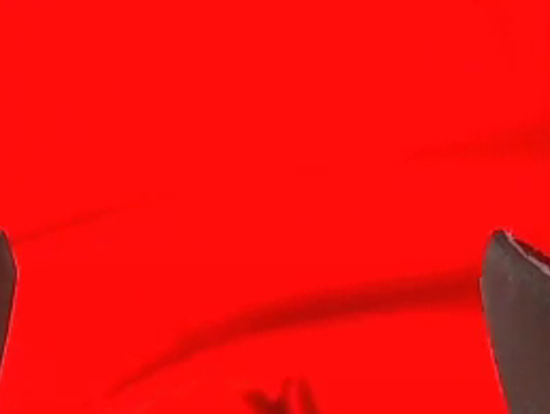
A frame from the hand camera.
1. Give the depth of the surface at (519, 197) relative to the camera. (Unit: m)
0.262
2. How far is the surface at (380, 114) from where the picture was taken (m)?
0.277
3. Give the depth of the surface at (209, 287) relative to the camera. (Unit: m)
0.323
